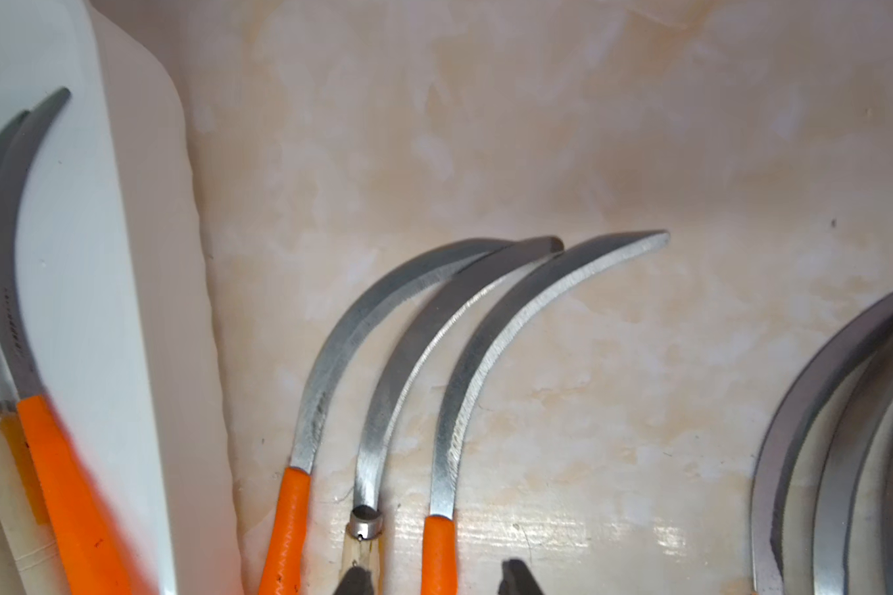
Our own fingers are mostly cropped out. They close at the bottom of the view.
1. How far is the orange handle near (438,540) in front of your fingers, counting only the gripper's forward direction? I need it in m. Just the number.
0.099
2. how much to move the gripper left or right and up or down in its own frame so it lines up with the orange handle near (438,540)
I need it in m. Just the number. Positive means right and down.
(-0.001, 0.099)
